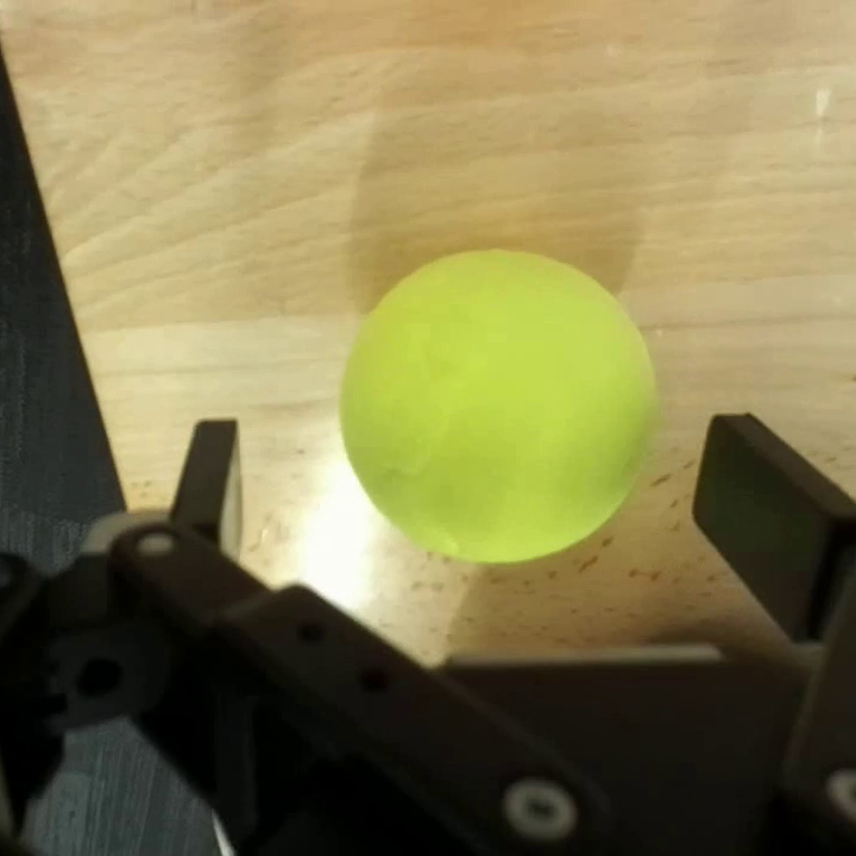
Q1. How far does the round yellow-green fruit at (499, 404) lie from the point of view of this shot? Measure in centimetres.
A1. Somewhere near 14.7 centimetres.

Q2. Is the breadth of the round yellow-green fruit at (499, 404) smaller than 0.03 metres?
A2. No.

